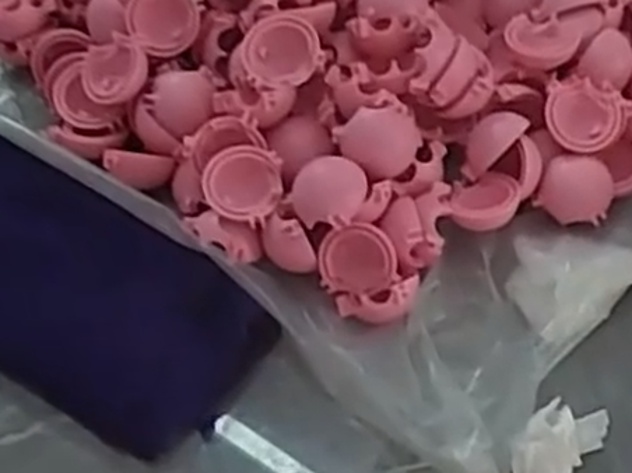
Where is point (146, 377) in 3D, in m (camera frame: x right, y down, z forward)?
(-0.063, 0.052, 0.385)

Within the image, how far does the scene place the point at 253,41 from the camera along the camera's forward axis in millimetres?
403

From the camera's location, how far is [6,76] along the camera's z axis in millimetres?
462

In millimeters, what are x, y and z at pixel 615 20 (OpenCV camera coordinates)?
(125, -90, 426)

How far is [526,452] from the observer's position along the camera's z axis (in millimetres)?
345

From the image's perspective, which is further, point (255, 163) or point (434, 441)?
point (255, 163)

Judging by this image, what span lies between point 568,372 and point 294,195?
120 millimetres

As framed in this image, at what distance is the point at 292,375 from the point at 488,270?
3.38 inches

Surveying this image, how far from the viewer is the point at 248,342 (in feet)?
1.24

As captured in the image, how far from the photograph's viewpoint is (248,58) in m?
0.40

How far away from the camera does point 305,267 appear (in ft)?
1.28

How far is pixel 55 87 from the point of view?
0.43 m

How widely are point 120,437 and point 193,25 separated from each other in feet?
0.54

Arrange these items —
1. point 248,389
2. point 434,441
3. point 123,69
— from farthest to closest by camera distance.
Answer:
point 123,69, point 248,389, point 434,441

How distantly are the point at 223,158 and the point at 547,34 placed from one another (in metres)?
0.14

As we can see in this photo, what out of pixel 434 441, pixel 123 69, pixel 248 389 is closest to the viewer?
pixel 434 441

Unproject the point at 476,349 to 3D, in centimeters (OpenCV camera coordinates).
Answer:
(6.0, 4.2, 38.4)

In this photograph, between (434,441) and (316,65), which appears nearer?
(434,441)

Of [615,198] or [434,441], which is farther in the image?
[615,198]

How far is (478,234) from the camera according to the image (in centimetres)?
39.8

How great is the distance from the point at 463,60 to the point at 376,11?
4.2 centimetres

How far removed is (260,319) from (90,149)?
103 millimetres

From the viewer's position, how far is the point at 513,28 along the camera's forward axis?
0.41 metres
